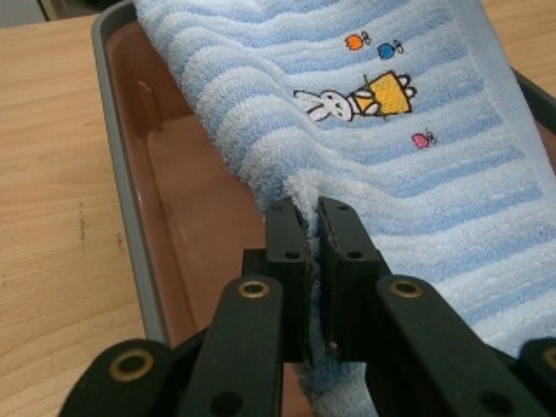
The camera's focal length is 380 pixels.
The depth of the spot at pixel (x=84, y=205) is 234 millimeters.
Measured from the camera, the spot at pixel (x=7, y=197) is 235 millimeters away.
The real-world distance between the spot at pixel (x=271, y=32) and the spot at pixel (x=84, y=205) is approximately 156 millimeters.
distance from the spot at pixel (x=330, y=47) to the spot at pixel (x=79, y=261) is roughly 180 millimeters
From where the picture was taken, the spot at pixel (x=9, y=233) is about 219 millimeters away.
The depth of the spot at pixel (x=79, y=261) is 211 millimeters.
In the comparison between the spot at pixel (x=330, y=47) and the spot at pixel (x=42, y=231), the closer to the camera is the spot at pixel (x=330, y=47).
The range from the camera to the spot at pixel (x=271, y=32) is 185 millimeters.
